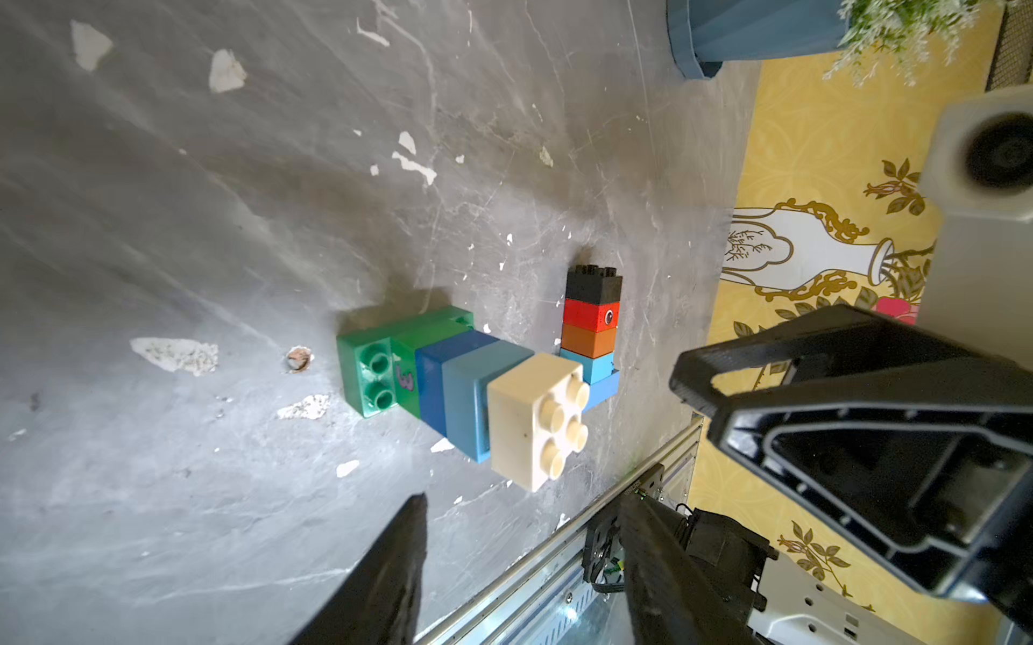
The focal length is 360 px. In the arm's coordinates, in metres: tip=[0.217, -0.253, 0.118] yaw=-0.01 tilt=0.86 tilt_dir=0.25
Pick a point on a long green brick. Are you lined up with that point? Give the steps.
Long green brick: at (364, 369)
Spot straight below the gripper: (358, 398)
Error right in the image ≈ 0.003 m
Error up in the image ≈ 0.012 m
Image right, in the arm's axes = (cos(yaw), sin(yaw)) = (cos(-0.01), sin(-0.01)) = (1.000, -0.010)
Image up, in the arm's axes = (-sin(yaw), cos(yaw)) = (0.010, 1.000)
Move = error right · image right + error up · image up = 0.003 · (1.000, -0.010) + 0.012 · (0.010, 1.000) = (0.003, 0.012) m
New position = tip + move = (0.217, -0.253) + (0.003, 0.012) = (0.220, -0.241) m
Length of the move = √(0.003² + 0.012²) = 0.012 m
Lined up (within 0.02 m)? 0.012 < 0.02, so yes
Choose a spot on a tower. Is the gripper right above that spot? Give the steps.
Tower: at (469, 391)
Spot straight below the gripper: (358, 398)
Error right in the image ≈ 0.015 m
Error up in the image ≈ 0.016 m
Image right, in the arm's axes = (cos(yaw), sin(yaw)) = (cos(-0.01), sin(-0.01)) = (1.000, -0.010)
Image up, in the arm's axes = (-sin(yaw), cos(yaw)) = (0.010, 1.000)
Move = error right · image right + error up · image up = 0.015 · (1.000, -0.010) + 0.016 · (0.010, 1.000) = (0.015, 0.016) m
New position = tip + move = (0.217, -0.253) + (0.015, 0.016) = (0.232, -0.237) m
Length of the move = √(0.015² + 0.016²) = 0.022 m
Lined up (within 0.02 m)? 0.022 ≥ 0.02, so no
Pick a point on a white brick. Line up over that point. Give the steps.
White brick: at (536, 417)
Spot straight below the gripper: (358, 398)
Error right in the image ≈ 0.019 m
Error up in the image ≈ 0.015 m, after correcting for the viewing angle (in raw pixels, the point is below the landing spot)
Image right, in the arm's axes = (cos(yaw), sin(yaw)) = (cos(-0.01), sin(-0.01)) = (1.000, -0.010)
Image up, in the arm's axes = (-sin(yaw), cos(yaw)) = (0.010, 1.000)
Move = error right · image right + error up · image up = 0.019 · (1.000, -0.010) + 0.015 · (0.010, 1.000) = (0.019, 0.015) m
New position = tip + move = (0.217, -0.253) + (0.019, 0.015) = (0.236, -0.238) m
Length of the move = √(0.019² + 0.015²) = 0.024 m
Lined up before the move (within 0.02 m)? 0.024 ≥ 0.02, so no
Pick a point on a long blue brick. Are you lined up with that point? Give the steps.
Long blue brick: at (603, 388)
Spot straight below the gripper: (358, 398)
Error right in the image ≈ 0.186 m
Error up in the image ≈ -0.059 m, after correcting for the viewing angle (in raw pixels, the point is above the landing spot)
Image right, in the arm's axes = (cos(yaw), sin(yaw)) = (cos(-0.01), sin(-0.01)) = (1.000, -0.010)
Image up, in the arm's axes = (-sin(yaw), cos(yaw)) = (0.010, 1.000)
Move = error right · image right + error up · image up = 0.186 · (1.000, -0.010) + (-0.059) · (0.010, 1.000) = (0.185, -0.061) m
New position = tip + move = (0.217, -0.253) + (0.185, -0.061) = (0.402, -0.314) m
Length of the move = √(0.185² + (-0.061)²) = 0.195 m
Lined up (within 0.02 m)? 0.195 ≥ 0.02, so no
